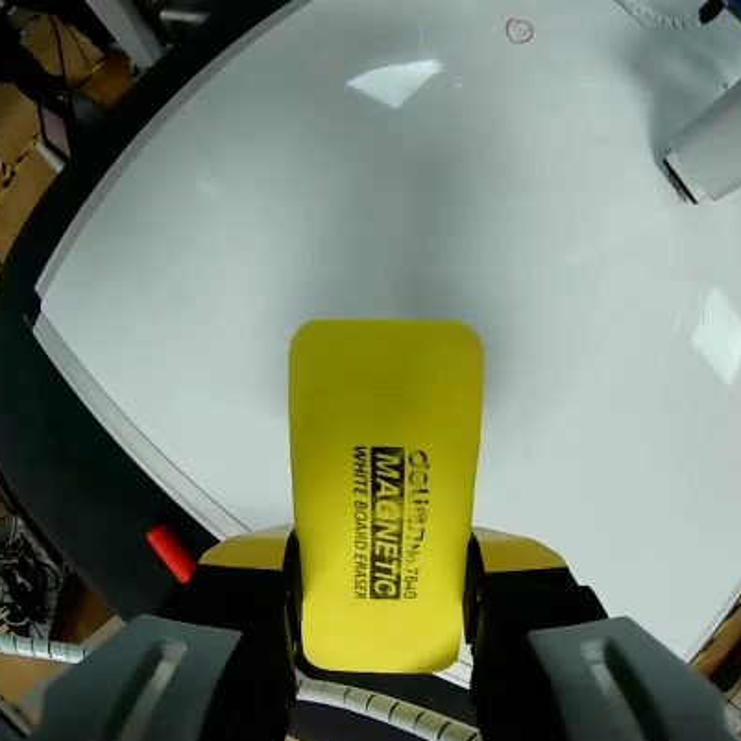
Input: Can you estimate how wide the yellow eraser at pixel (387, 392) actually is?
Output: 1.8 inches
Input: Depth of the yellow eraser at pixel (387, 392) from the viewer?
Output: 3.7 inches
